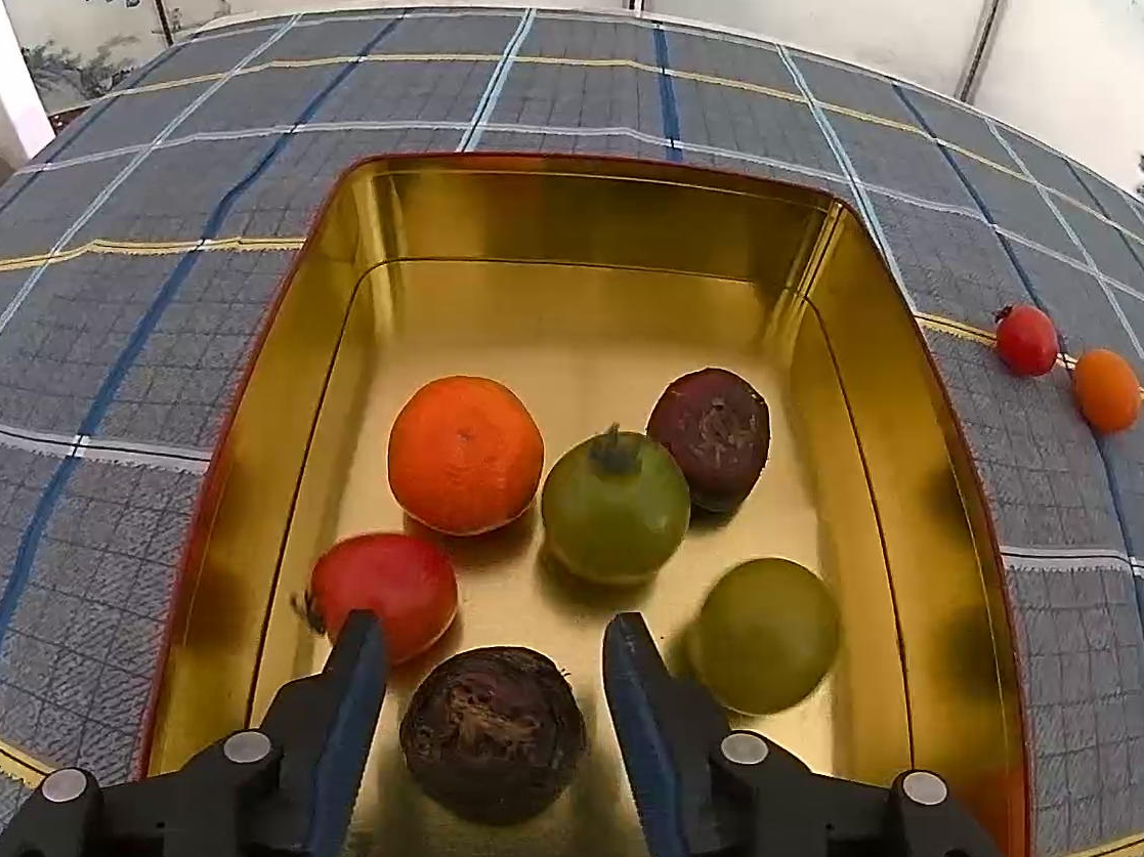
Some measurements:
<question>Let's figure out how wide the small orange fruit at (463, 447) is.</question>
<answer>Roughly 38 mm</answer>
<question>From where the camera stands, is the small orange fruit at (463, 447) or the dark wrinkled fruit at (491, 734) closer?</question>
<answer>The dark wrinkled fruit</answer>
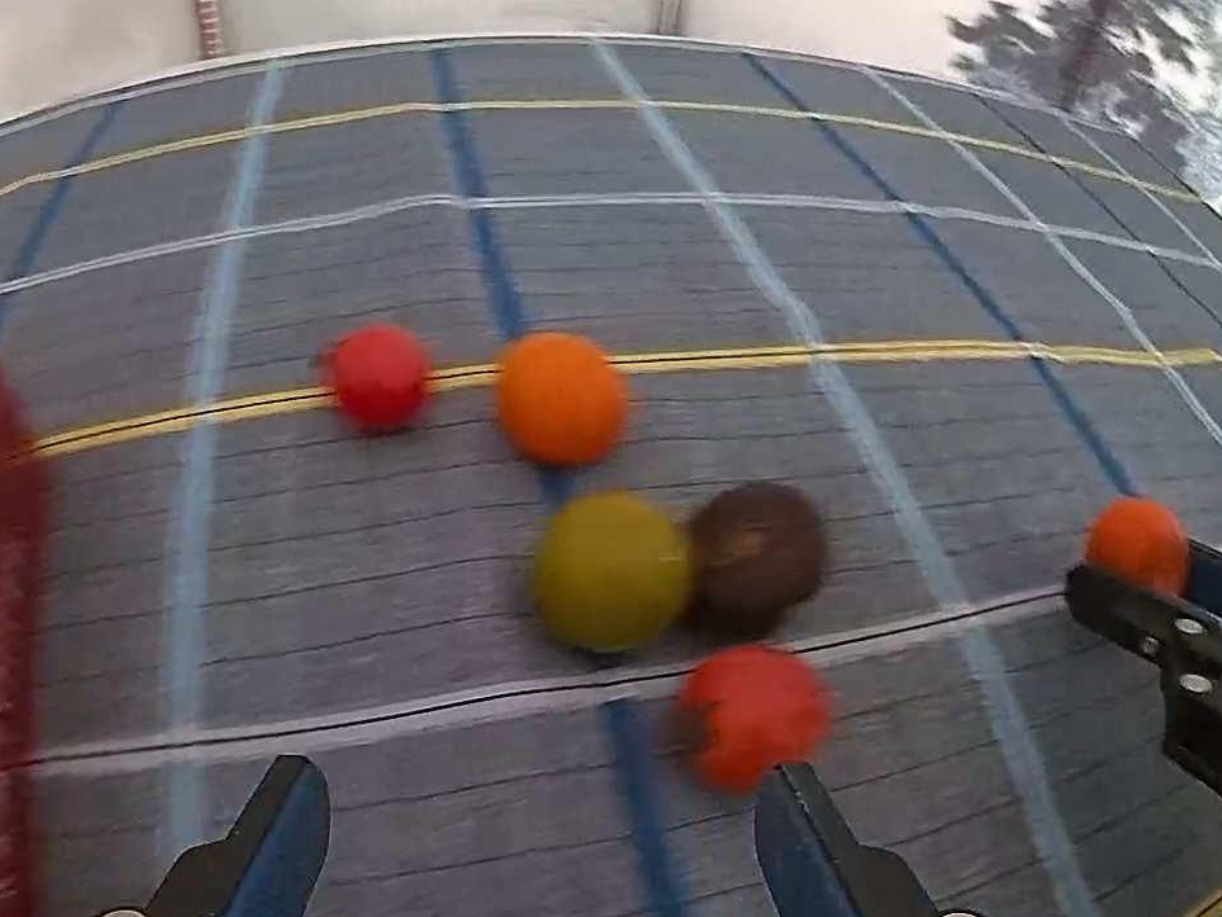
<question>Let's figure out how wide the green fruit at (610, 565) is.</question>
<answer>Roughly 35 mm</answer>
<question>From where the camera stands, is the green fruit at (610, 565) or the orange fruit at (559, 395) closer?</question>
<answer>The green fruit</answer>
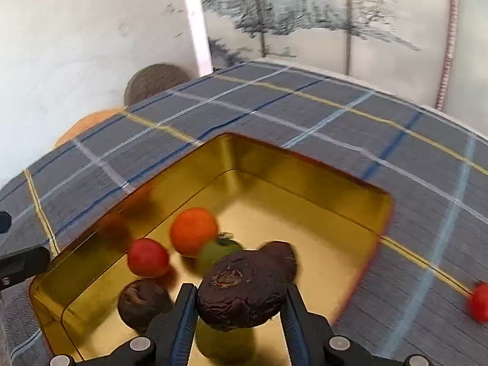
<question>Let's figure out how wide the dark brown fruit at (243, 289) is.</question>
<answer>Roughly 36 mm</answer>
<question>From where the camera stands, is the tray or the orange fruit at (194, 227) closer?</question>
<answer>The orange fruit</answer>
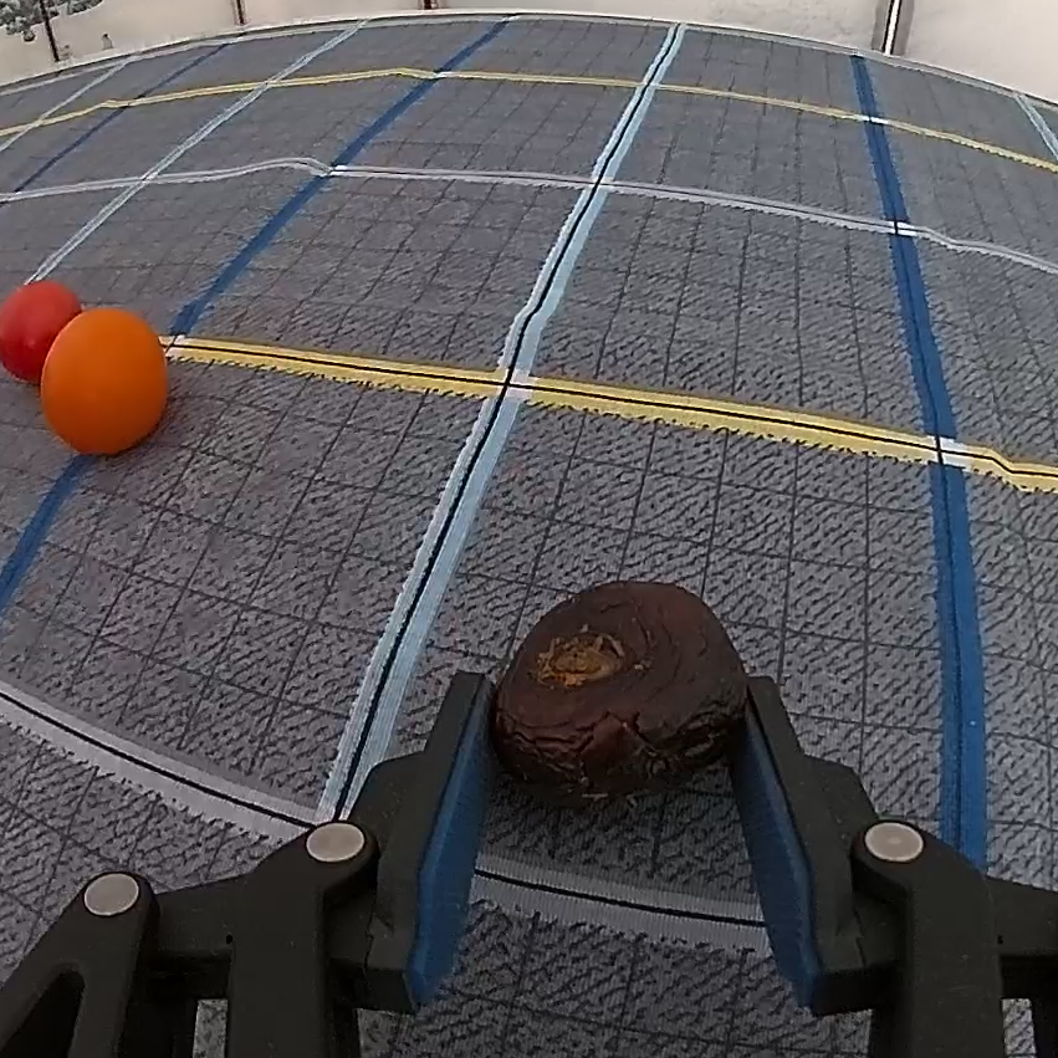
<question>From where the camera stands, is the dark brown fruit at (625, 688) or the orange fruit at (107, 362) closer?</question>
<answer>The dark brown fruit</answer>
